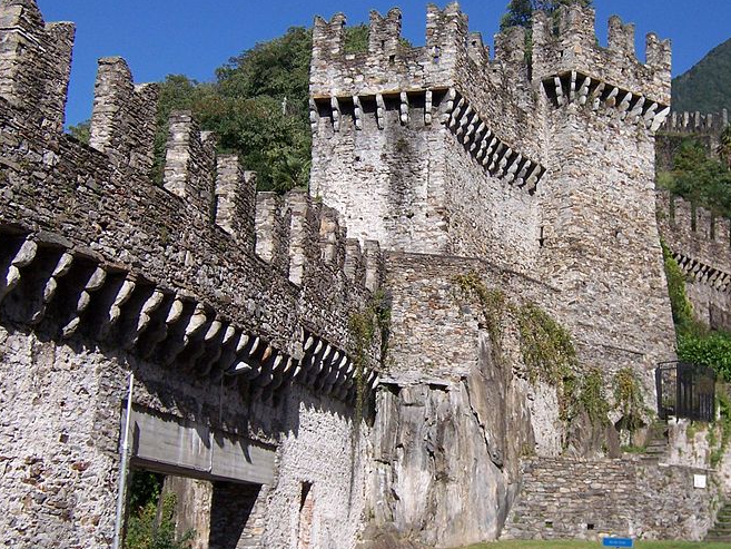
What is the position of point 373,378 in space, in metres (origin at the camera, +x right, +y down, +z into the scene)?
(0.17, 2.31, 27.43)

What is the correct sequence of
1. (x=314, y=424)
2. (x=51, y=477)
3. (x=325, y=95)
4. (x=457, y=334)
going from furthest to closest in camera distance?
(x=325, y=95)
(x=457, y=334)
(x=314, y=424)
(x=51, y=477)

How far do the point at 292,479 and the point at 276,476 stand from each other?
744mm

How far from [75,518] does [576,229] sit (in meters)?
23.9

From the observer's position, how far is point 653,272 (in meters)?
37.8

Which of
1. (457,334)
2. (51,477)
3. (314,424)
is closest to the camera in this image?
(51,477)

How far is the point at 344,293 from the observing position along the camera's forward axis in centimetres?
2610

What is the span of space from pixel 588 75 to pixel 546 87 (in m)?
1.33

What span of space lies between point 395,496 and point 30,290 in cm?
1430

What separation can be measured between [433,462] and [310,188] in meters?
9.43

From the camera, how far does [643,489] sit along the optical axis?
2867cm

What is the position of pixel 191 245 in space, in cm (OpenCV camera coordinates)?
(-256, -43, 1817)

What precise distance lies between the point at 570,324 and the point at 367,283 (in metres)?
8.51

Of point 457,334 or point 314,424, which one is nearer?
point 314,424

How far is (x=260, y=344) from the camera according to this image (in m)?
20.7

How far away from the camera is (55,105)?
15.0 meters

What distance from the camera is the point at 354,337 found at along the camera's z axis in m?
26.3

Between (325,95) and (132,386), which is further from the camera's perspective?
(325,95)

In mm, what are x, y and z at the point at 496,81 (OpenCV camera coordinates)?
(3862, -5662, 35972)

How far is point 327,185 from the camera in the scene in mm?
33631

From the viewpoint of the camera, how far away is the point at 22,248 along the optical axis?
45.6ft

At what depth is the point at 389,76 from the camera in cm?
3352

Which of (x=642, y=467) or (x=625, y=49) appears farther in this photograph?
(x=625, y=49)
